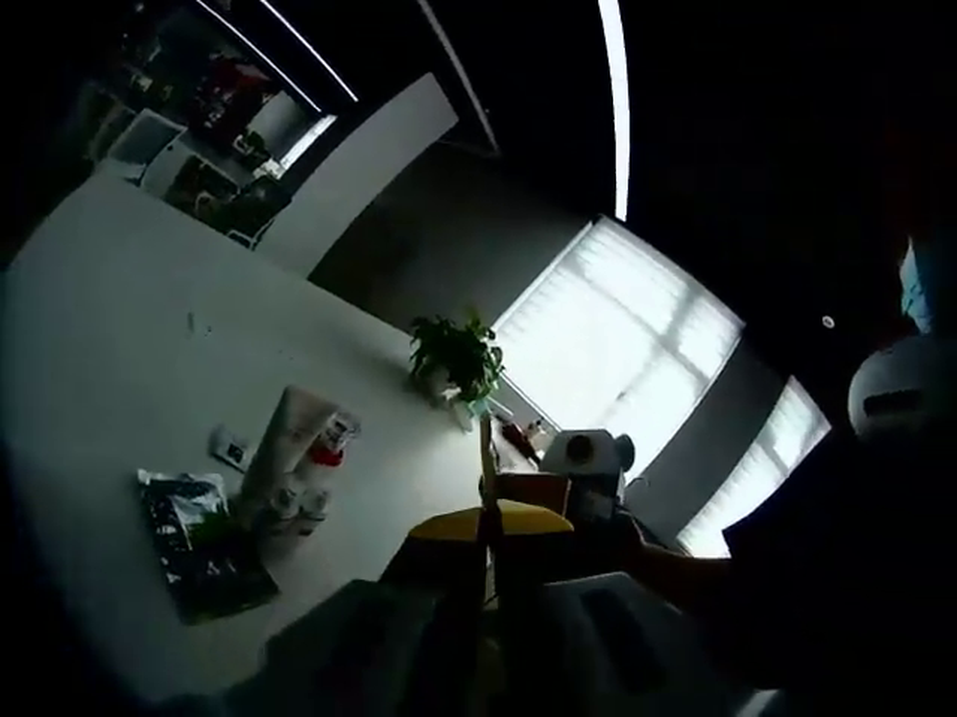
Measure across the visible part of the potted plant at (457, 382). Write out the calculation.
True size ≈ 34.6 cm
Edges: (457, 324), (457, 416)
Apparent size = 416 - 324 = 92 px
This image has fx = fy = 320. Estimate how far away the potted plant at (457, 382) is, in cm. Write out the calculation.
Distance = focal length * true size / apparent size = 320 * 34.6 / 92 = 120.3 cm
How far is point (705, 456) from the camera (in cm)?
198.0
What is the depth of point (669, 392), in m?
2.24
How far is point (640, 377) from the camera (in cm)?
234.5
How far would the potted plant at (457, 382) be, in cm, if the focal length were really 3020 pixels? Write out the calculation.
Distance = focal length * true size / apparent size = 3020 * 34.6 / 92 = 1135.8 cm
